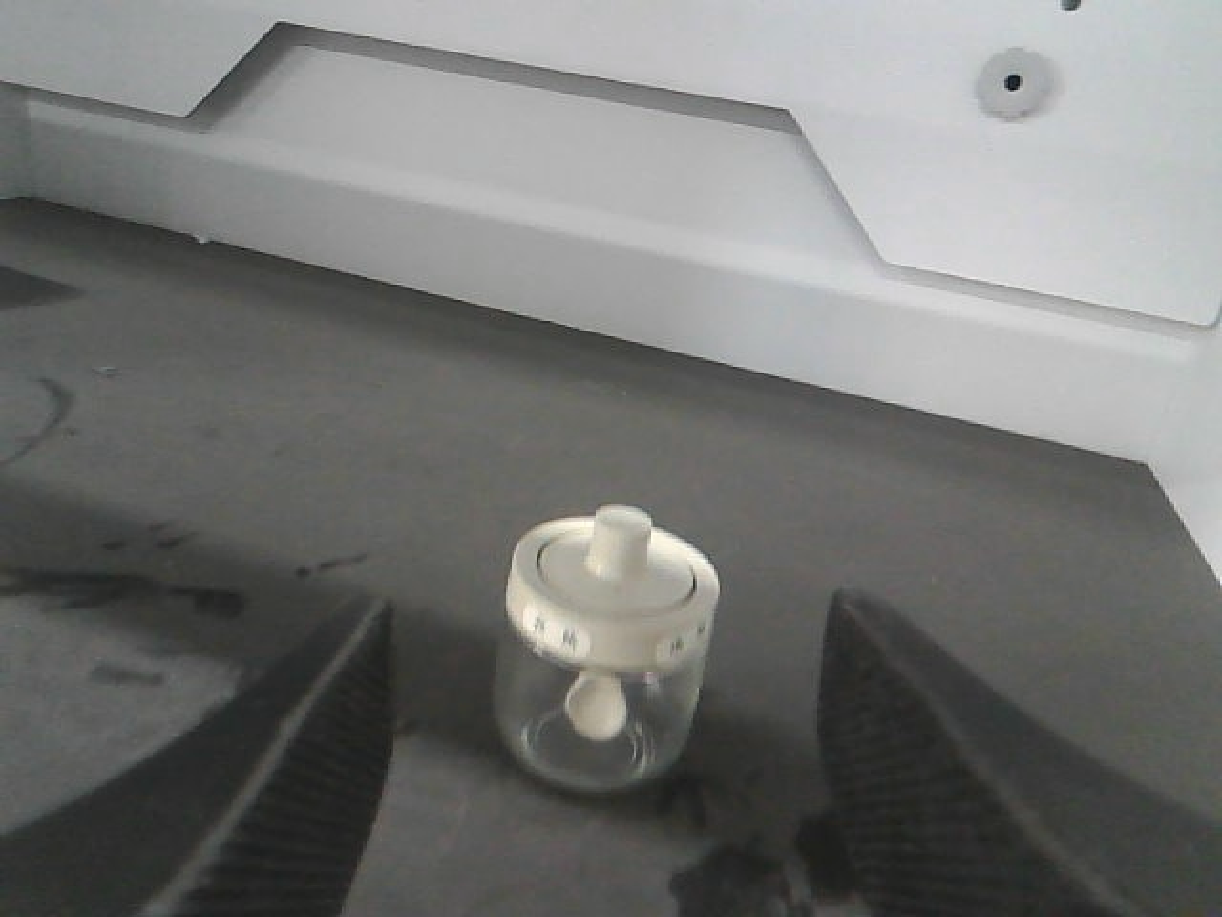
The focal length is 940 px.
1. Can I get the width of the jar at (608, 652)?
Approximately 7.7 centimetres.
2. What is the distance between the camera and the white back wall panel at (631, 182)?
Approximately 88.2 centimetres.
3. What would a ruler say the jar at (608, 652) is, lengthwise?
Approximately 11.2 centimetres.
